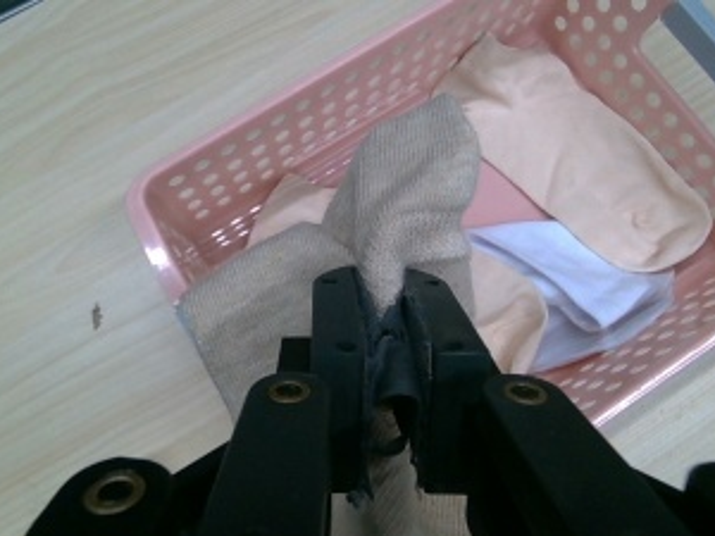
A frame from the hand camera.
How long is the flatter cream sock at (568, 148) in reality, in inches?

7.0 inches

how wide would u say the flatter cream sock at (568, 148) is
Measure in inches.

3.1 inches

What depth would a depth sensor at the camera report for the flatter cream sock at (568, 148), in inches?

12.9 inches

